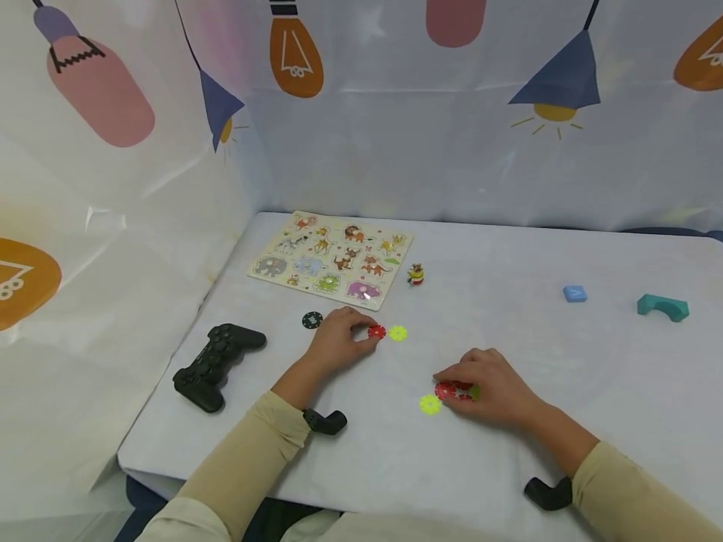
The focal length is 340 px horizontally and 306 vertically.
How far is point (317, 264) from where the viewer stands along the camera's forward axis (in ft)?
2.358

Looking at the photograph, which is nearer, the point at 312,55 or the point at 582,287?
the point at 312,55

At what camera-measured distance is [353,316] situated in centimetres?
57.7

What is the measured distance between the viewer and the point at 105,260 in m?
0.455

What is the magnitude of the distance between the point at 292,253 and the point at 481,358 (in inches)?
17.54

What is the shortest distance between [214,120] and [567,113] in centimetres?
56.8

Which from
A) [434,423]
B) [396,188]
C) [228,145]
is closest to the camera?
[434,423]

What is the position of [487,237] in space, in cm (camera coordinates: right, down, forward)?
(27.3, -8.0, 74.0)

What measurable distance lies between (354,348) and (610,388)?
39.1cm

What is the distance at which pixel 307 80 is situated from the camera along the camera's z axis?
0.570 meters

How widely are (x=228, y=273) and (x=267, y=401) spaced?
1.201 ft

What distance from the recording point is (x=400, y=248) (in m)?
0.728

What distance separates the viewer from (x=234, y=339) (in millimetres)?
579

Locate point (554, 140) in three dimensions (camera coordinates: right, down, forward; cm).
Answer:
(33.2, -24.9, 58.5)

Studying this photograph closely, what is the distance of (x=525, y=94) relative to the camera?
1.761 ft

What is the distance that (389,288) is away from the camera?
0.666 metres

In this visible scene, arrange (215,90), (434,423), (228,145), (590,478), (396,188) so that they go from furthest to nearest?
(396,188) > (228,145) > (215,90) > (434,423) > (590,478)

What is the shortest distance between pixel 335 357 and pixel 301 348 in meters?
0.113

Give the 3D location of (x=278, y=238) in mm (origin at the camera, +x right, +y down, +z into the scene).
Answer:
(-186, -81, 780)

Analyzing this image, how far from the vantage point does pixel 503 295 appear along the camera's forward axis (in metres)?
0.628

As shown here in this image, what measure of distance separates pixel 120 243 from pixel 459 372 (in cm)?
50.9

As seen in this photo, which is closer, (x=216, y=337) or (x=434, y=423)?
(x=434, y=423)
